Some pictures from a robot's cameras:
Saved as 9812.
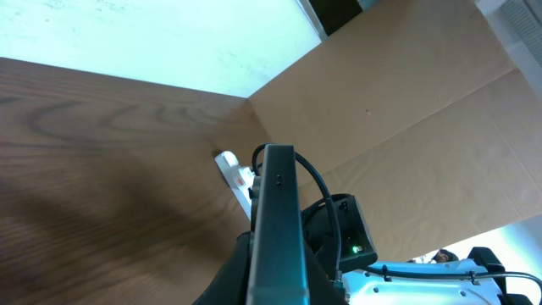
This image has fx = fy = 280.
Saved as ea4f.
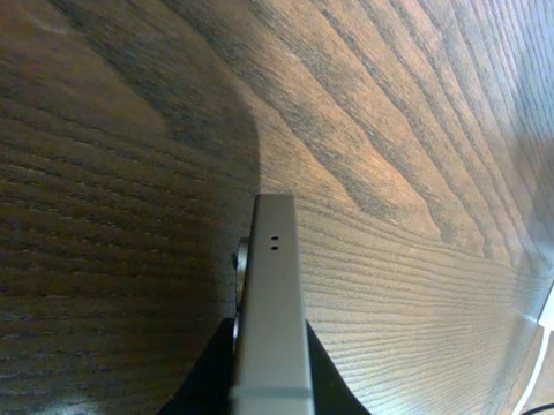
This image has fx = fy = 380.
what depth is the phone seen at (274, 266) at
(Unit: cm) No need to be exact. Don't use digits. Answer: Seven centimetres
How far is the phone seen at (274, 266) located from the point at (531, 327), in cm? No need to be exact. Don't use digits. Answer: Sixty centimetres
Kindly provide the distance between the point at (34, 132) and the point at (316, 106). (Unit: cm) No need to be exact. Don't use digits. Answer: Seven centimetres
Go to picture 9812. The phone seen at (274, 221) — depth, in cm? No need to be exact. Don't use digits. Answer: Eight centimetres
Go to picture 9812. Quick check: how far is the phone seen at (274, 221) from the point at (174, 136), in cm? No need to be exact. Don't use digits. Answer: Fifty-six centimetres
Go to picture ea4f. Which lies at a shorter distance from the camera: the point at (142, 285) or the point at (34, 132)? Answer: The point at (34, 132)
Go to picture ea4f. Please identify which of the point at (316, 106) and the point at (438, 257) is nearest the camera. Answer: The point at (316, 106)
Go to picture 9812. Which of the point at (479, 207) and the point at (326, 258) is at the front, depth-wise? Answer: The point at (326, 258)
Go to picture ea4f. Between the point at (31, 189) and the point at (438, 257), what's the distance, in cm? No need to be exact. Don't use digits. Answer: Nineteen centimetres
